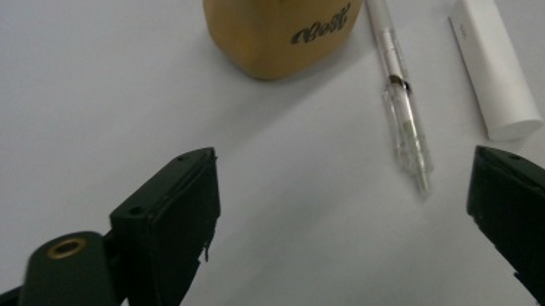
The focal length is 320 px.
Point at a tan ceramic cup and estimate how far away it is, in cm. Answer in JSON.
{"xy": [282, 12], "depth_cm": 13.3}
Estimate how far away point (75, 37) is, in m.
0.18
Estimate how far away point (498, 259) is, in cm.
14.9
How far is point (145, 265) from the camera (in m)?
0.06
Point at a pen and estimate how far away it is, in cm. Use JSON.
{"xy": [412, 151], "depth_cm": 16.7}
